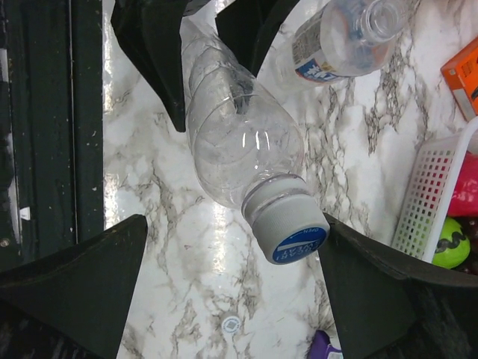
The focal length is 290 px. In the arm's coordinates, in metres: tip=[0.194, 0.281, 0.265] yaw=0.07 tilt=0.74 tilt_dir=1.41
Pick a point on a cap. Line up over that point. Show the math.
Cap: pixel (291, 227)
Spot straight below the gripper: (197, 168)
Gap right in the picture: about 0.019 m
Gap up in the picture: about 0.007 m, after correcting for the viewing angle (in raw pixels, the point is below the landing spot)
Picture right, in the arm's axes = (cos(yaw), sin(yaw)) = (cos(0.07), sin(0.07)) = (0.998, 0.070)
Picture up, in the arm's axes = (-sin(yaw), cos(yaw)) = (-0.070, 0.998)
Move = gap right * picture right + gap up * picture up = 0.019 * (0.998, 0.070) + 0.007 * (-0.070, 0.998) = (0.018, 0.008) m
New position = tip + move = (0.194, 0.281) + (0.018, 0.008) = (0.212, 0.289) m
Distance to move = sqrt(0.018^2 + 0.008^2) = 0.01970 m
Already lined up (within 0.02 m)? 0.01970 < 0.02, so yes
